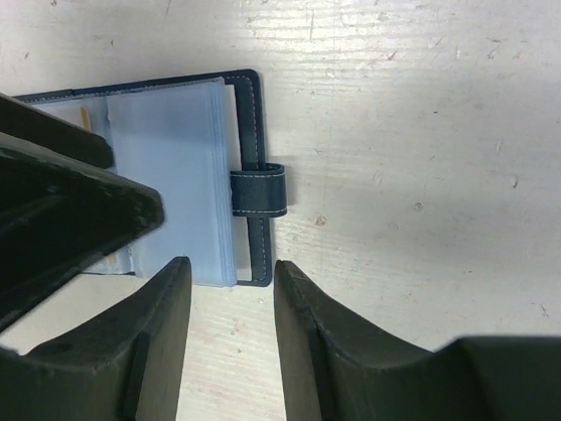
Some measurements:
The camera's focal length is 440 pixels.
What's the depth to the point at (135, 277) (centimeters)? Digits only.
24.3
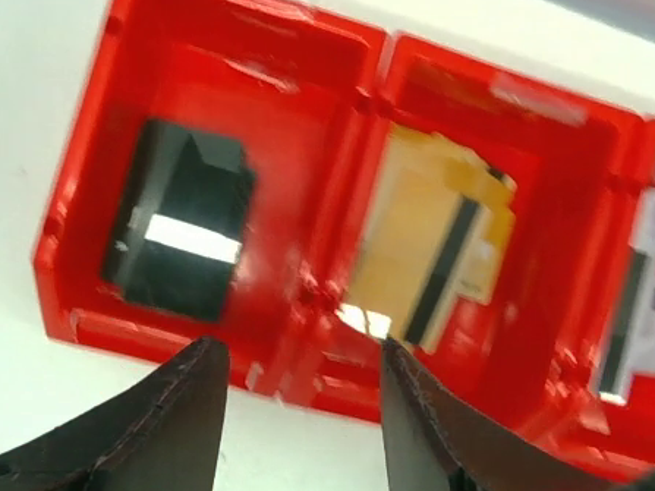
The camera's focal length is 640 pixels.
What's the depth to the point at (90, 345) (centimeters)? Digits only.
30.7
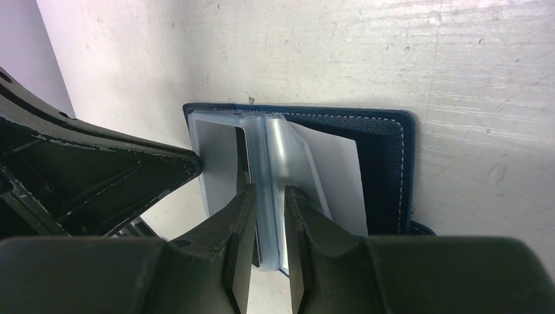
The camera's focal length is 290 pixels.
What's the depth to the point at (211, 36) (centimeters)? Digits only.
16.3
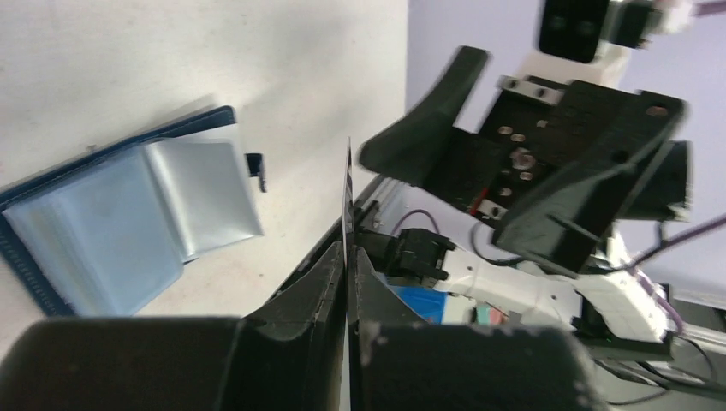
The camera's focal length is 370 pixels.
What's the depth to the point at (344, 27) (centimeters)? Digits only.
44.4
